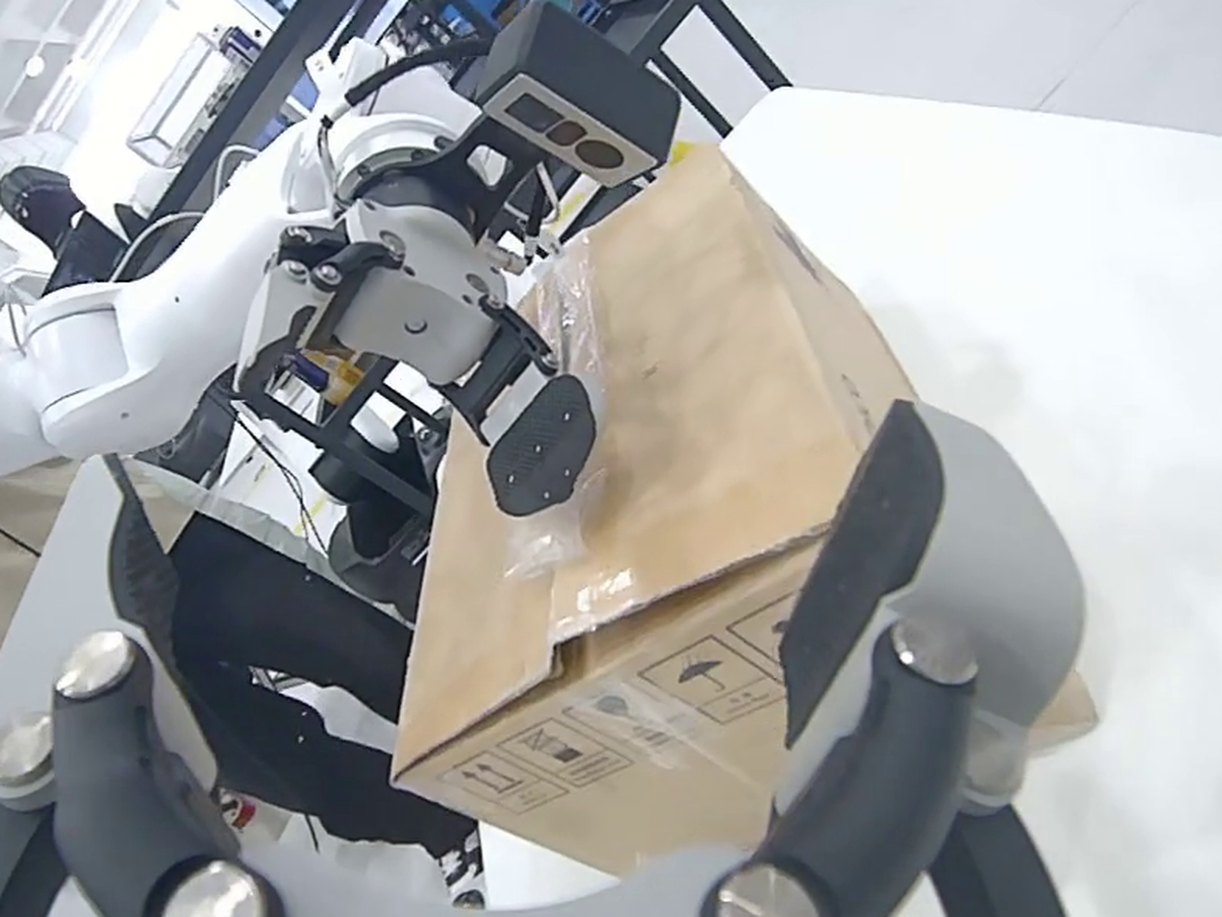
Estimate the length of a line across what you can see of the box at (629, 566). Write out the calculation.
True size ≈ 31.8 cm
Opposite edges: (536, 841), (756, 197)
Size in pixels = √((756 − 536)² + (841 − 197)²) = 681 px
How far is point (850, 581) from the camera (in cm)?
8.7
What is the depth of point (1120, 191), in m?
0.396
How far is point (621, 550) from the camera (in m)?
0.282
